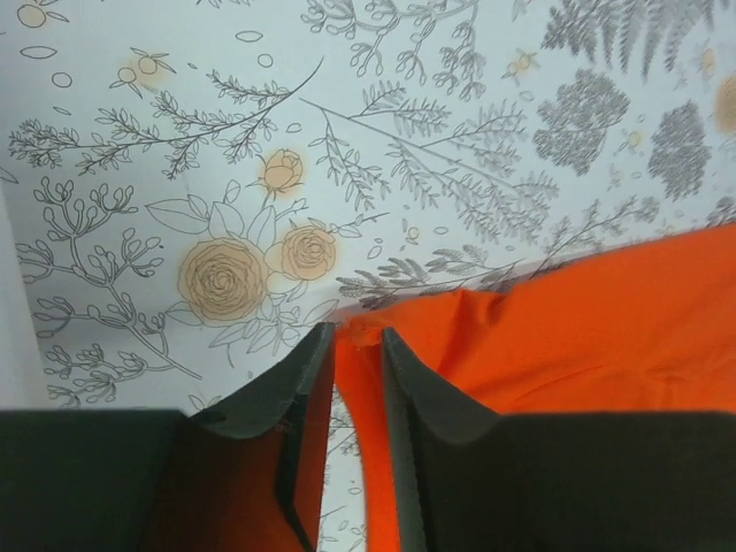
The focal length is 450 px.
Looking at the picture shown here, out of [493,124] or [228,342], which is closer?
[228,342]

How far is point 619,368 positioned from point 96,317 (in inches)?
11.90

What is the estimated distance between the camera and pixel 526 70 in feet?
0.798

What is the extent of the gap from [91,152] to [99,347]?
80 millimetres

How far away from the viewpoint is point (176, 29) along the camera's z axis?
0.594 feet

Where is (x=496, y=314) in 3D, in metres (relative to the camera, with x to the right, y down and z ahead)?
(0.075, 0.019, 0.246)

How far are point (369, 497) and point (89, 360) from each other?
0.158 metres

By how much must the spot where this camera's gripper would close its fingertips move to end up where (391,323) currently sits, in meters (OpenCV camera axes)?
(0.017, 0.003, 0.065)

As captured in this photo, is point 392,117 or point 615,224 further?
point 615,224

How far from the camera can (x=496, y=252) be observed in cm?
25.5

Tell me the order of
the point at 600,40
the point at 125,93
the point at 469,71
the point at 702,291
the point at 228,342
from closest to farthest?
the point at 125,93
the point at 228,342
the point at 469,71
the point at 600,40
the point at 702,291

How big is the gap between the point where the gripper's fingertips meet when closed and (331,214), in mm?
85

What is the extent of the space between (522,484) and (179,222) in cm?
18.9

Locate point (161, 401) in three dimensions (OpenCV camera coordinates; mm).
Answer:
(-89, 55, 202)

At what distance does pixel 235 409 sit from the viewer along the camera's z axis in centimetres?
7.8

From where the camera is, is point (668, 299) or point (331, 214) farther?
point (668, 299)

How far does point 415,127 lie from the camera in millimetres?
225

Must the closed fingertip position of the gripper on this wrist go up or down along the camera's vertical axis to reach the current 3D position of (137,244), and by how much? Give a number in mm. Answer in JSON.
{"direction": "up", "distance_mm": 33}

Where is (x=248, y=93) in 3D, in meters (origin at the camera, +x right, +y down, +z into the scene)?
(-0.048, -0.081, 0.195)

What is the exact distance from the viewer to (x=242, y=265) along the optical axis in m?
0.205

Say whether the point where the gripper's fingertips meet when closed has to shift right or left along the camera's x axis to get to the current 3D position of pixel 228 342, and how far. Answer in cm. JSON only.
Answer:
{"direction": "left", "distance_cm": 5.9}

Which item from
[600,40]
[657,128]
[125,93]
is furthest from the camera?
[657,128]

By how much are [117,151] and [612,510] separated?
0.201 m

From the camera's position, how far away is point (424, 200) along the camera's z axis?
0.234 meters

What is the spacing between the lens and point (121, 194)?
0.184 m

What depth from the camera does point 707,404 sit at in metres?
0.338

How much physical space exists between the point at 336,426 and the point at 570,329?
15.1cm
